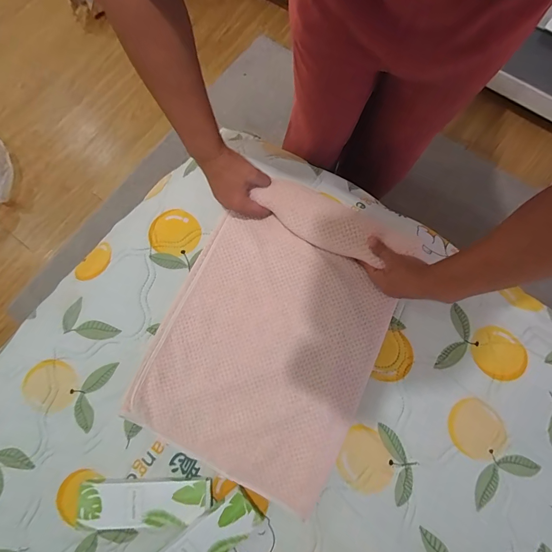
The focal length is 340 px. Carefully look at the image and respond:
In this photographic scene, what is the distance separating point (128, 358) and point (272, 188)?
35.6 centimetres

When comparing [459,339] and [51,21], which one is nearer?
[459,339]

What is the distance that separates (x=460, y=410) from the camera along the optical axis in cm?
51.2

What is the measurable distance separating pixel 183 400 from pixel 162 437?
2.42 inches

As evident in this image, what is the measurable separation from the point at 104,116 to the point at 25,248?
1.753 feet

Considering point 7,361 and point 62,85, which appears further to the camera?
point 62,85

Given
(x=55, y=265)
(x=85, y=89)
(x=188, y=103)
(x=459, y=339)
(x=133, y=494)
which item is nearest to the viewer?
(x=188, y=103)

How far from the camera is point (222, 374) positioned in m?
0.516

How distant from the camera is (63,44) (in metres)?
1.294

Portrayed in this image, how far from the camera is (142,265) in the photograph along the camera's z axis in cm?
57.7

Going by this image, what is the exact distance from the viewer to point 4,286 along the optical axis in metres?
1.087

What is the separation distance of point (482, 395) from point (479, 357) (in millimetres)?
57

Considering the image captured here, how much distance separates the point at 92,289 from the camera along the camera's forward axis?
1.877ft

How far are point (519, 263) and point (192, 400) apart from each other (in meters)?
0.448

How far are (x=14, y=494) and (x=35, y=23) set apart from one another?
161.9 centimetres

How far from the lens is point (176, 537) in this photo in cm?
46.8

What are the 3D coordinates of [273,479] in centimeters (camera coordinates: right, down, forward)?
(-0.3, 28.4, 47.4)

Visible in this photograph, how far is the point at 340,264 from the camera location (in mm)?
550

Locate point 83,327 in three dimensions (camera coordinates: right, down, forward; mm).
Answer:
(-315, 85, 558)

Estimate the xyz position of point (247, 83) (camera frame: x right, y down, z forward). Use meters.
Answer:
(-0.104, -0.692, 1.225)

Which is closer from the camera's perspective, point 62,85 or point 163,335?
point 163,335

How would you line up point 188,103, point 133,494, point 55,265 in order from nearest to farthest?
point 188,103
point 133,494
point 55,265

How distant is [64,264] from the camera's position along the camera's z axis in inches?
43.20
